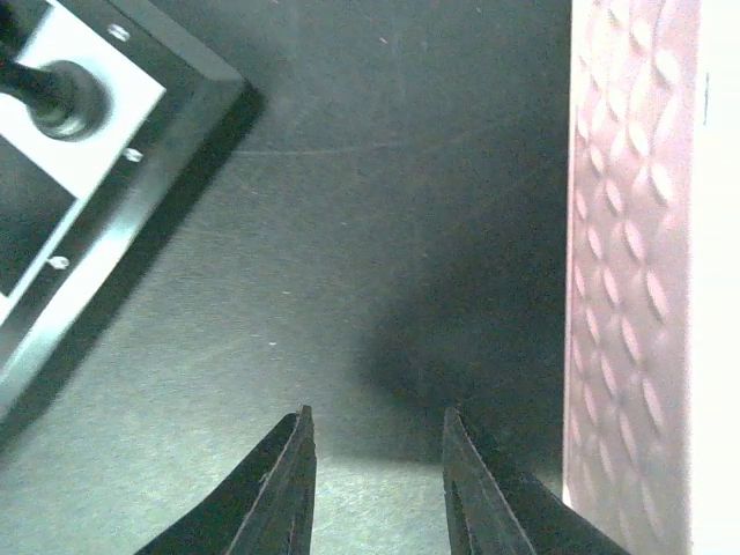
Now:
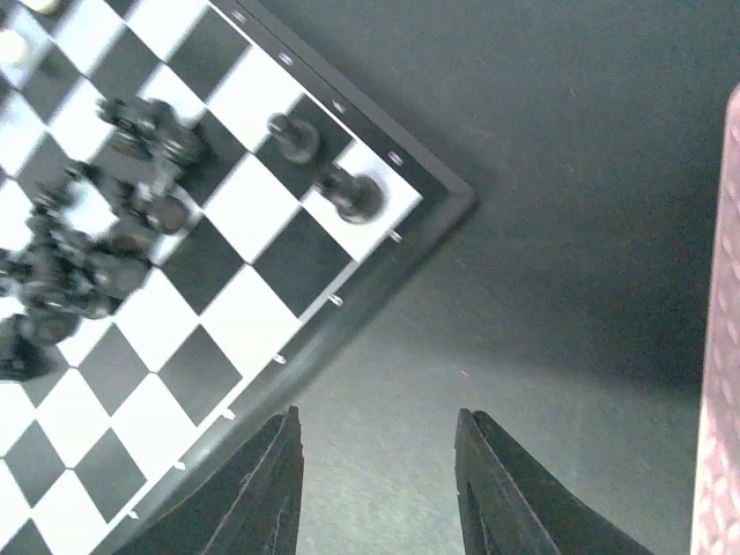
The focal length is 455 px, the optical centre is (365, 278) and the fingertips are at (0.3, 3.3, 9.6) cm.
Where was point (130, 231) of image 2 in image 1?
out of view
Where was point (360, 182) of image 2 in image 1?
[65, 75]
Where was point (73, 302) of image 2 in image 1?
out of view
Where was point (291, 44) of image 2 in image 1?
out of view
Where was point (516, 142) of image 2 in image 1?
[307, 5]
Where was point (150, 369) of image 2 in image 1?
out of view
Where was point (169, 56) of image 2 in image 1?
out of view
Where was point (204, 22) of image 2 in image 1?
out of view
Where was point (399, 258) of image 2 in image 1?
[142, 187]
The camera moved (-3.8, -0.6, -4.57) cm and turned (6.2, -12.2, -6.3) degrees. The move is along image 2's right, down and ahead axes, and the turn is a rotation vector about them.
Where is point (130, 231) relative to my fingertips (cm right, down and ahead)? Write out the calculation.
Same point in image 1: out of view, so can't triangulate
Depth ≈ 18.0 cm
Right of the camera = (x - centre x) × depth / focal length = (130 - 365) × 18.0 / 455 = -9.3 cm
Down from the camera = (y - centre y) × depth / focal length = (231 - 278) × 18.0 / 455 = -1.9 cm
From the fingertips = (right, down, depth) - fingertips = (-9.3, -1.9, 18.0) - (0.3, 3.3, 9.6) = (-9.6, -5.2, 8.4) cm
Would the fingertips close on that exact spot? no
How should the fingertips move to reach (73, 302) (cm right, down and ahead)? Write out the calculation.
Same point in image 1: out of view, so can't triangulate
Depth ≈ 18.5 cm
Right of the camera = (x - centre x) × depth / focal length = (73 - 365) × 18.5 / 455 = -11.9 cm
Down from the camera = (y - centre y) × depth / focal length = (302 - 278) × 18.5 / 455 = 1.0 cm
From the fingertips = (right, down, depth) - fingertips = (-11.9, 1.0, 18.5) - (0.3, 3.3, 9.6) = (-12.2, -2.3, 8.9) cm
Would the fingertips close on that exact spot? no
